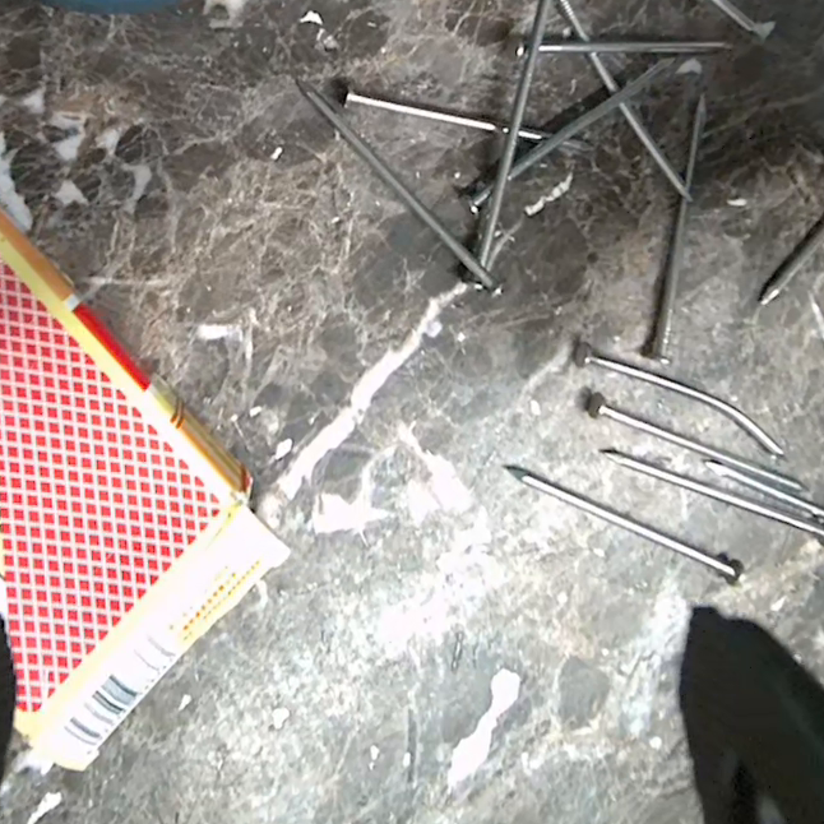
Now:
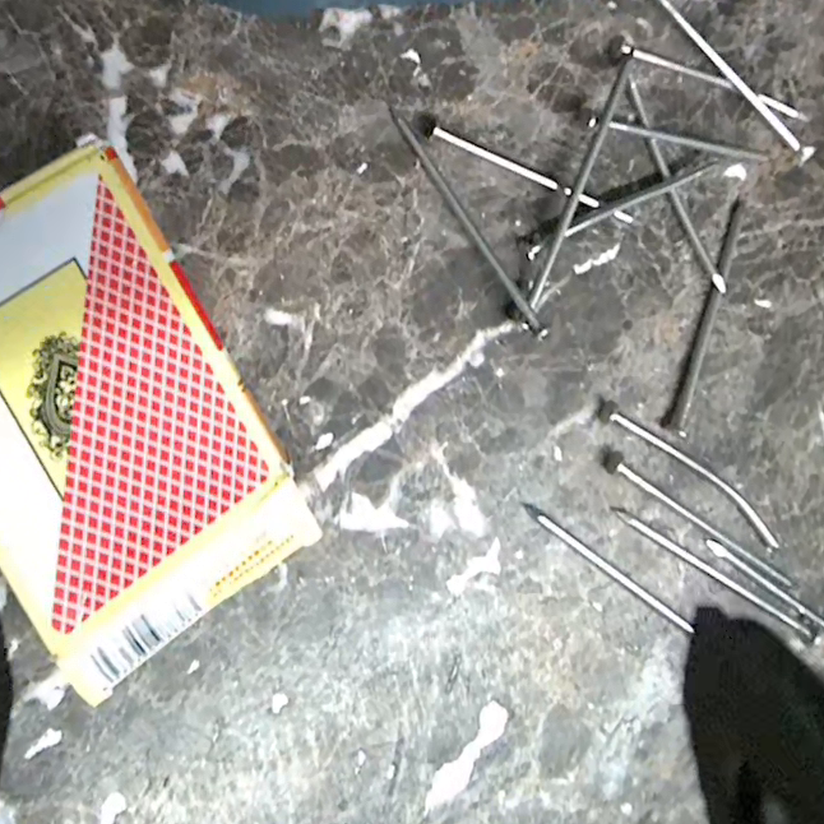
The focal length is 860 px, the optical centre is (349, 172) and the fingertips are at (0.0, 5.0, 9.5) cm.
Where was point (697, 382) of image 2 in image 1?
[675, 301]
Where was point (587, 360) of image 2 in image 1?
[553, 303]
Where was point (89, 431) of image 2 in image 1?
[20, 504]
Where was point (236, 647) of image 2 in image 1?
[226, 673]
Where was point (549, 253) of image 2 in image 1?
[493, 201]
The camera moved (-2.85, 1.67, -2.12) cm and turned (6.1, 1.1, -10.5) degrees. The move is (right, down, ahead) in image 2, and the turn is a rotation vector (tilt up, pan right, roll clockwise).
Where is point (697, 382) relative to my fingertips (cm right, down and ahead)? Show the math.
In image 1: (675, 301)
Lens distortion: small, but non-square pixels can throw off triangulation
Estimated depth ≈ 26.7 cm
Right of the camera ≈ 10.8 cm
Down from the camera ≈ 6.1 cm
From the fingertips = (right, down, depth) − fingertips = (10.8, 6.1, 26.7) − (0.0, 5.0, 9.5) = (10.8, 1.1, 17.2) cm
Between the fingers? no
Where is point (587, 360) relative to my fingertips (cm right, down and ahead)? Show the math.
In image 1: (553, 303)
Lens distortion: small
Corrected for the turn = (553, 303) rotated by (-6.1, -1.1, 10.5) degrees = (504, 432)
Parallax in x = 504 − 587 = -83 px
Pixels from centre = 504 − 349 = 155 px
Depth = (focal length × move right − pixels from centre × move ahead) / parallax = (860 × (-2.85) − 155 × (-2.12)) / (-83) = (-2451 − (-328.6)) / (-83) = -2122.4 / (-83) = 25.6 cm
Right of the camera ≈ 7.1 cm
Down from the camera ≈ 5.2 cm
From the fingertips = (right, down, depth) − fingertips = (7.1, 5.2, 25.6) − (0.0, 5.0, 9.5) = (7.1, 0.2, 16.1) cm
Between the fingers? no
